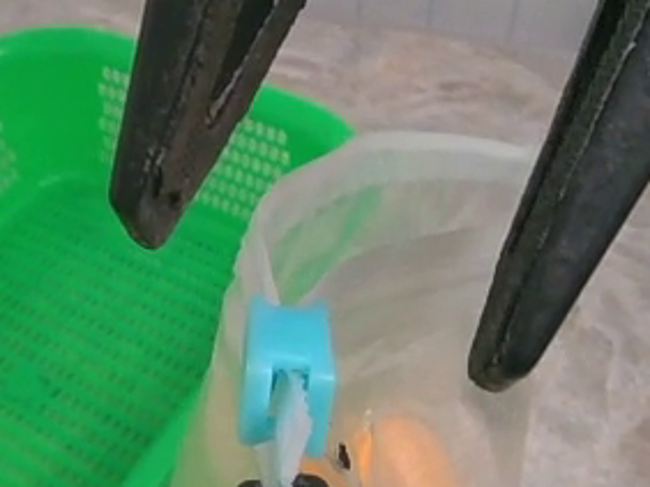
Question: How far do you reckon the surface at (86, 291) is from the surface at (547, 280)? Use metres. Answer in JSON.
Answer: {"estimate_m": 0.470}

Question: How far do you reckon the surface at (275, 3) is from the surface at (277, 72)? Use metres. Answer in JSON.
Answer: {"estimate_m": 0.575}

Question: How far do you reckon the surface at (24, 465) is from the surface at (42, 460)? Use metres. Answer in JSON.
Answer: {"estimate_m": 0.009}

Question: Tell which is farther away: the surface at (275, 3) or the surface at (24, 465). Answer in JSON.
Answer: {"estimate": "surface at (24, 465)"}

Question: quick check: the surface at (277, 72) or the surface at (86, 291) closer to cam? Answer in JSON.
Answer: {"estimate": "surface at (86, 291)"}

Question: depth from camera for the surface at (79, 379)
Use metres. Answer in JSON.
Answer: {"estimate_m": 0.485}

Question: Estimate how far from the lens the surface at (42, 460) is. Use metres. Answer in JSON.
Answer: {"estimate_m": 0.450}

